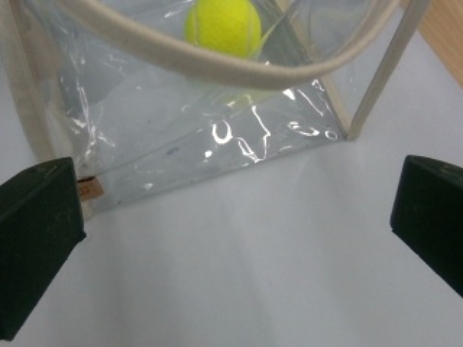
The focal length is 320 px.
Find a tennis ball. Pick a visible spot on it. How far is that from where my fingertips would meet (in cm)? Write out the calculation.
Where the fingertips would meet: pixel (238, 191), depth ≈ 11.2 cm
Tennis ball: pixel (223, 22), depth ≈ 25.4 cm
Forward = object depth − fingertip depth = 25.4 − 11.2 = 14.2 cm
Right of the fingertips ≈ -0.1 cm
Down from the fingertips ≈ -12.9 cm
Distance = √(forward² + right² + down²) = √(14.2² + (-0.1)² + (-12.9)²) = 19.2 cm
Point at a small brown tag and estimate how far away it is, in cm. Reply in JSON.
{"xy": [88, 185], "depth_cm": 22.8}
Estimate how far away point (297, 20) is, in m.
0.32
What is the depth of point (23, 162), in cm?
28.4
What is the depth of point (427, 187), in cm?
7.8
